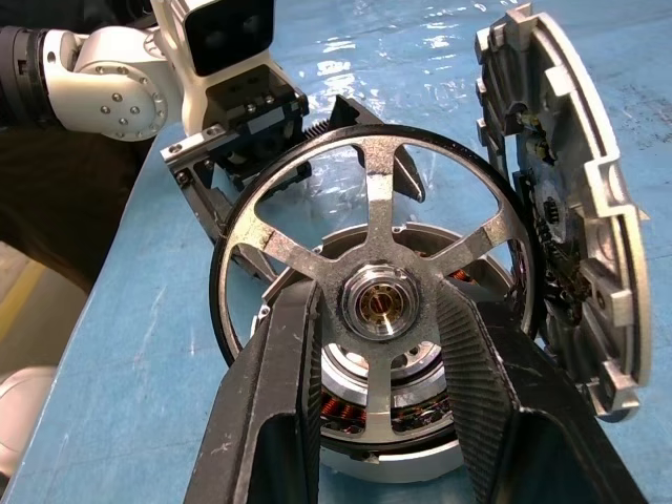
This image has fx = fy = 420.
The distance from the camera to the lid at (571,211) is 3 inches.
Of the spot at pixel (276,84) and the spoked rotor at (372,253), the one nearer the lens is the spoked rotor at (372,253).
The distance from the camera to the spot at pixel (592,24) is 17 inches.
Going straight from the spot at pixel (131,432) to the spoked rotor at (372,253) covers 7 inches.
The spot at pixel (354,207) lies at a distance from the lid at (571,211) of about 8 inches.
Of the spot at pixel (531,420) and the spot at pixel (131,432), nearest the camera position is the spot at pixel (531,420).
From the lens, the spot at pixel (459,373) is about 3 inches away.
